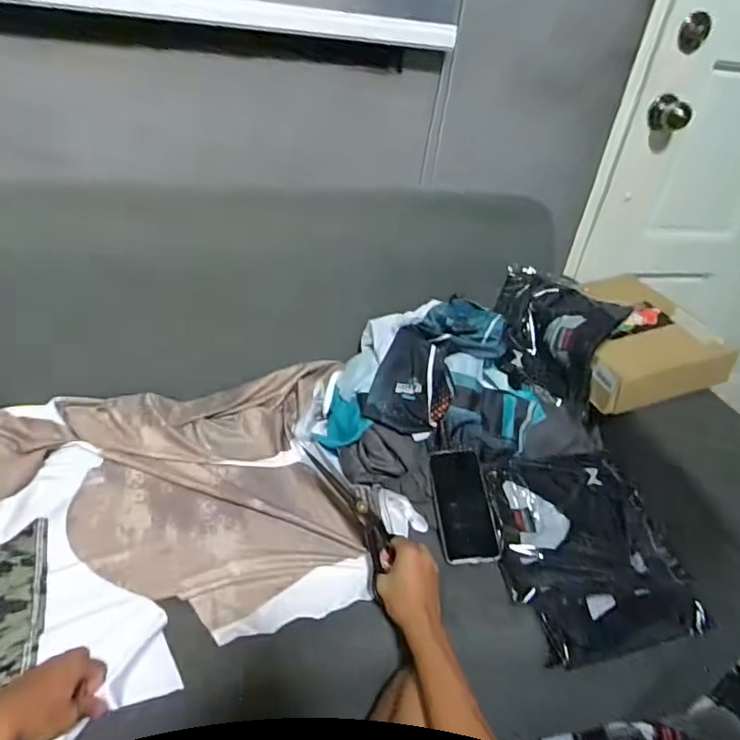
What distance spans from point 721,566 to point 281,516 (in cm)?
69.7

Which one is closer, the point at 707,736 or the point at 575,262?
the point at 707,736

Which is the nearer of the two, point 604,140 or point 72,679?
point 72,679

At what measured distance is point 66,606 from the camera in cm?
62.0

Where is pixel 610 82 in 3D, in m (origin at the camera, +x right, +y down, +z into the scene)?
(0.467, -0.559, 1.018)

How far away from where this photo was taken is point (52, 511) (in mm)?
726

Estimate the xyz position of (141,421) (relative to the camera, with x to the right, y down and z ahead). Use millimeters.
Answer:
(-380, 85, 872)

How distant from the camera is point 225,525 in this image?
0.74 m

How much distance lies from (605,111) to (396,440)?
805mm

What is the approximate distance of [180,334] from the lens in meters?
1.08

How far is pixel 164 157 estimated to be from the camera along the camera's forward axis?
94.8 cm

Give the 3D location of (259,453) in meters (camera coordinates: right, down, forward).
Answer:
(-0.181, 0.137, 0.858)

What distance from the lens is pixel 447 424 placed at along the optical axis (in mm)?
813

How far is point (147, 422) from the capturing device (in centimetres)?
87.1

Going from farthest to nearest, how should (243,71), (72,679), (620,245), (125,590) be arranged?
(620,245) > (243,71) > (125,590) > (72,679)

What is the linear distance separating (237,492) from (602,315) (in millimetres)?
637

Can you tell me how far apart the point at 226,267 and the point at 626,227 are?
897 millimetres

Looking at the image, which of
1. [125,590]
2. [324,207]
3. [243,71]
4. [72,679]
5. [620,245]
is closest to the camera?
[72,679]

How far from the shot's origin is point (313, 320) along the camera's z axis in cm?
109.3

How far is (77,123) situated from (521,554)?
3.216 ft

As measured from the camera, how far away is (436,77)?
2.995 ft

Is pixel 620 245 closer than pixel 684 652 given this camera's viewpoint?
No

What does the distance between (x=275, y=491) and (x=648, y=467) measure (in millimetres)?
650
